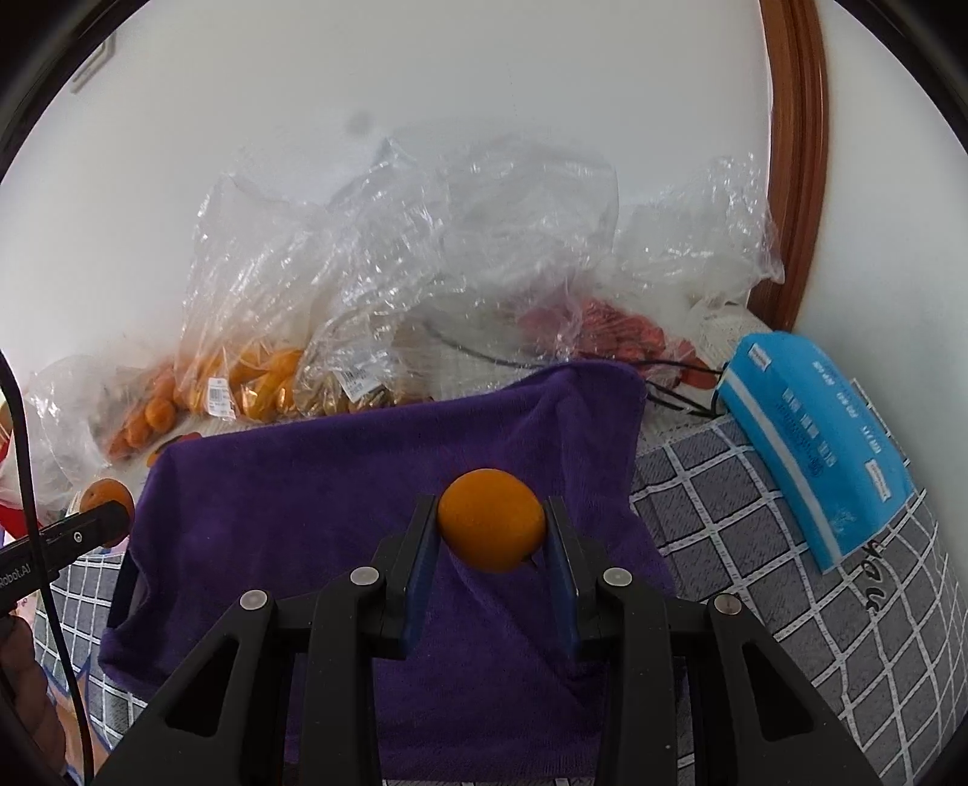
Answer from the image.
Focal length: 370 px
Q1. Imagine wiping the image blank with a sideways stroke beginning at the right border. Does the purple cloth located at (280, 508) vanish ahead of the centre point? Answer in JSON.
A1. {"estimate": "no"}

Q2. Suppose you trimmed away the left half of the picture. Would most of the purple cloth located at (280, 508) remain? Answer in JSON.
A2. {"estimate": "no"}

